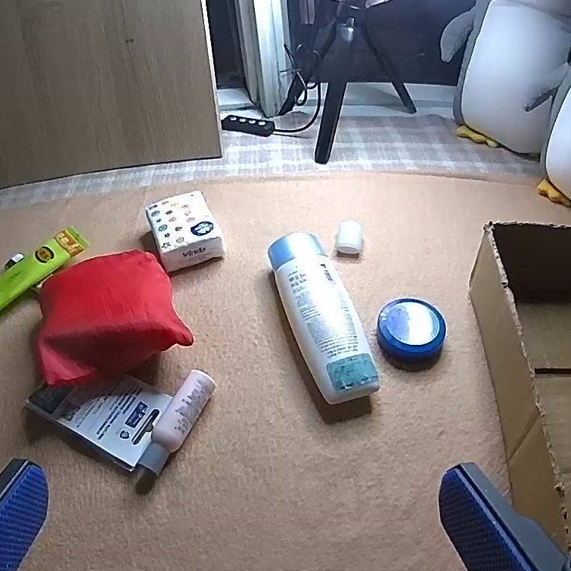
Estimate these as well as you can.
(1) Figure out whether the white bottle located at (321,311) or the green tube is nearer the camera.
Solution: white bottle
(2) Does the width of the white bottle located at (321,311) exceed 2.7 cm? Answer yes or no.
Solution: yes
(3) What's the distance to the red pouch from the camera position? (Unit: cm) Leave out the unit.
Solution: 31.4
